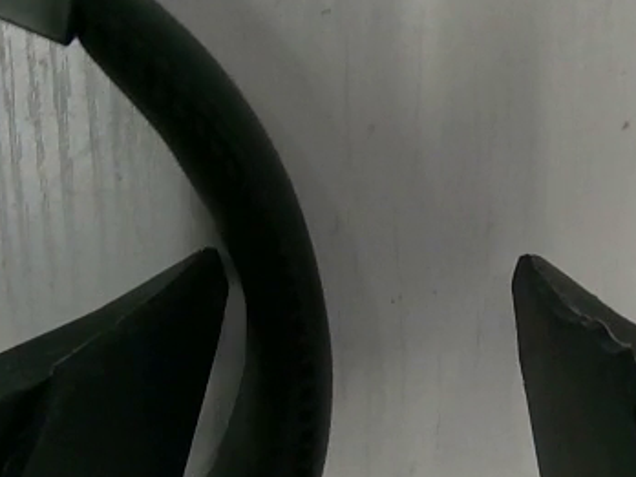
If I'm looking through this camera, how far away is the stiff headband at x=278, y=200?
134 millimetres.

how far away is the spot at x=359, y=238 from the camera in this shot
153 millimetres.

Is the spot at x=302, y=466 less than 80 millimetres from the camera?
Nope.

How far apart are the stiff headband at x=278, y=200 and the spot at x=359, y=238 in real space, point to point?
25 millimetres.

